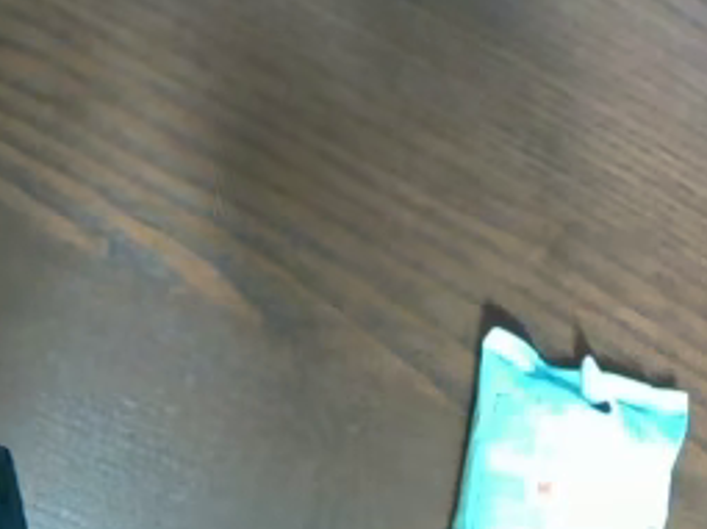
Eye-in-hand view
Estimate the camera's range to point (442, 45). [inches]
approx. 14.2 in
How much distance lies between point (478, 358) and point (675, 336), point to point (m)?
approx. 0.085 m
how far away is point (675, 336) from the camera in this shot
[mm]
approx. 362 mm
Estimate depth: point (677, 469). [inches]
approx. 13.9 in
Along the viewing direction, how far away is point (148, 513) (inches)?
approx. 12.2 in
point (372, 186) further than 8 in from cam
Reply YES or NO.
YES
